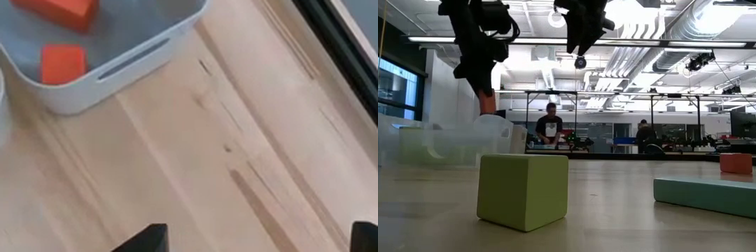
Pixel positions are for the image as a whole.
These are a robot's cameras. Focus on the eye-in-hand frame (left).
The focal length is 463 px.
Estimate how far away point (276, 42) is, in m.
0.412
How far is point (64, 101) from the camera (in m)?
0.317
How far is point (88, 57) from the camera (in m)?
0.368
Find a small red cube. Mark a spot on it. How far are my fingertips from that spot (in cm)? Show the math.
Where the fingertips would meet: at (267, 241), depth ≈ 10.9 cm
Small red cube: at (61, 63), depth ≈ 33.7 cm
Ahead = object depth - fingertip depth = 33.7 - 10.9 = 22.8 cm
Right of the fingertips ≈ -12.9 cm
Down from the fingertips ≈ -9.1 cm
Total distance = √(ahead² + right² + down²) = √(22.8² + (-12.9)² + (-9.1)²) = 27.7 cm
